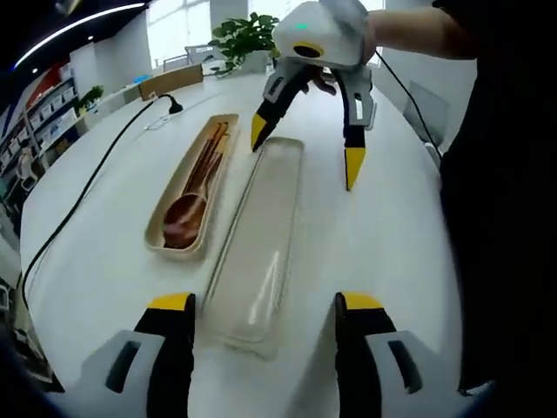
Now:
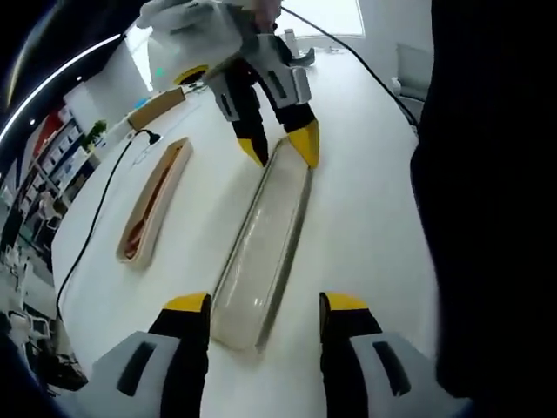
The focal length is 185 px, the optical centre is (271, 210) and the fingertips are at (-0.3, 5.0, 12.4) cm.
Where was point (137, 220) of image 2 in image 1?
[175, 196]
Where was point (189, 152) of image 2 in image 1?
[238, 129]
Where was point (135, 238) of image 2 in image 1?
[179, 219]
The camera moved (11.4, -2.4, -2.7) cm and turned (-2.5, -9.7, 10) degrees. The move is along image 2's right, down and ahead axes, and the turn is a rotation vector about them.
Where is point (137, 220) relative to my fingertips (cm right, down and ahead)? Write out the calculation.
In image 1: (175, 196)
Lens distortion: too large to triangulate
Depth by eye ≈ 20.2 cm
Right of the camera ≈ -18.3 cm
Down from the camera ≈ 1.4 cm
From the fingertips = (right, down, depth) - fingertips = (-18.3, 1.4, 20.2) - (-0.3, 5.0, 12.4) = (-18.0, -3.6, 7.8) cm
Is that point where the fingertips would close? no
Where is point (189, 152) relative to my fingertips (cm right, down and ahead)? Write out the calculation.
In image 1: (238, 129)
Lens distortion: too large to triangulate
Depth by eye ≈ 28.8 cm
Right of the camera ≈ -14.3 cm
Down from the camera ≈ -10.0 cm
From the fingertips = (right, down, depth) - fingertips = (-14.3, -10.0, 28.8) - (-0.3, 5.0, 12.4) = (-14.0, -15.0, 16.4) cm
Is that point where the fingertips would close? no
